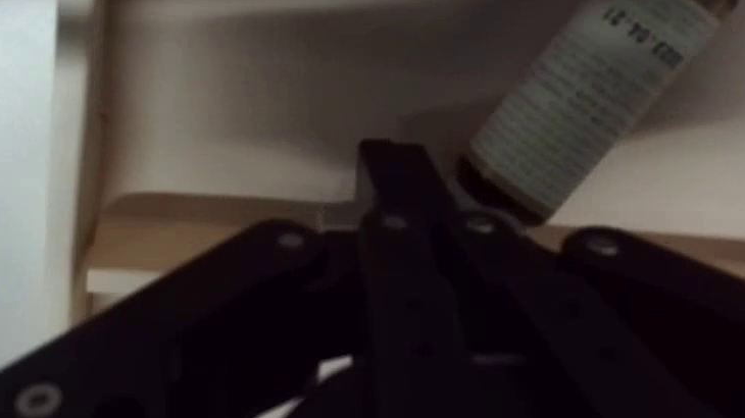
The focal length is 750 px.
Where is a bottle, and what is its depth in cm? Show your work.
Location: (662, 1)
Edge pixels: (547, 47), (636, 121)
Apparent size = sqrt((636 - 547)**2 + (121 - 47)**2) = 116 px
True size ~ 2.4 cm
Depth = focal length * true size / apparent size = 750 * 2.4 / 116 = 15.5 cm
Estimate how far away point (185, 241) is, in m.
0.170
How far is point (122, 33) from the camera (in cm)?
16.1
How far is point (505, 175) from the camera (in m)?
0.165
